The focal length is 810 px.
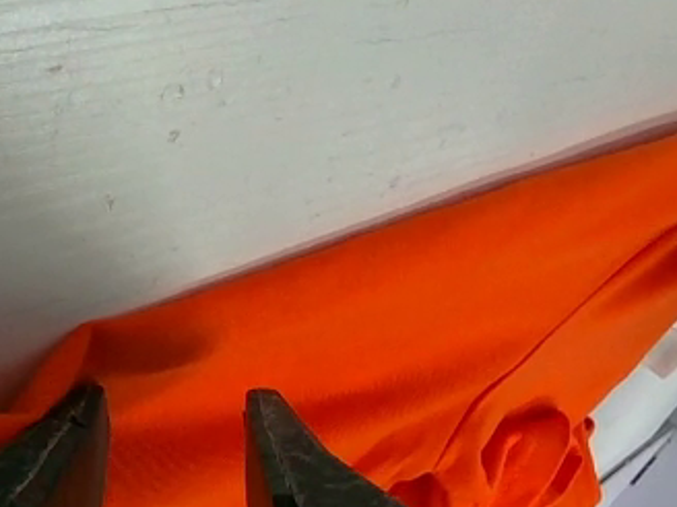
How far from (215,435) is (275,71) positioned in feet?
0.27

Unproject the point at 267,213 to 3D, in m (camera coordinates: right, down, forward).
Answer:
(-0.014, -0.007, 0.153)

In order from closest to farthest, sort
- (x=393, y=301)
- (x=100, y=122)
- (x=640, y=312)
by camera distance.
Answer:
(x=100, y=122) < (x=393, y=301) < (x=640, y=312)

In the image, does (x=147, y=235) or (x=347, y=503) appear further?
(x=147, y=235)

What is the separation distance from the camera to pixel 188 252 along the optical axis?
0.14 meters

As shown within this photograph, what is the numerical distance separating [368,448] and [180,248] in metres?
0.11

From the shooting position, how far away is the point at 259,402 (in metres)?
0.14

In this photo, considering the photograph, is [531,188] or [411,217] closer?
[411,217]

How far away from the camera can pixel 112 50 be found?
106 mm

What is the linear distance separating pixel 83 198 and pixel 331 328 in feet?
0.27

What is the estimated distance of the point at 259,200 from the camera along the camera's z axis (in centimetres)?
14.9

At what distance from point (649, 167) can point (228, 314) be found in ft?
0.54

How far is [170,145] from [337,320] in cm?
7.3

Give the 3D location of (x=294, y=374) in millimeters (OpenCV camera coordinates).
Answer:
(-10, 28, 185)

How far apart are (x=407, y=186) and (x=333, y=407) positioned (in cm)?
6.0

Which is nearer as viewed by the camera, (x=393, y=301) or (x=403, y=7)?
(x=403, y=7)

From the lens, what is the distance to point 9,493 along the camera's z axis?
86mm

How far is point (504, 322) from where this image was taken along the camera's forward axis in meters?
0.26

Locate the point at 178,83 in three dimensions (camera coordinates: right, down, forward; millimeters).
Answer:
(-23, -25, 118)

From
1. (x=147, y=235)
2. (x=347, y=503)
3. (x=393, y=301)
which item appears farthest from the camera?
(x=393, y=301)

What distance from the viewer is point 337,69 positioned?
14.3 cm

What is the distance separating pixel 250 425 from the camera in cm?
13.8

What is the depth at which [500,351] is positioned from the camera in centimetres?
26.6
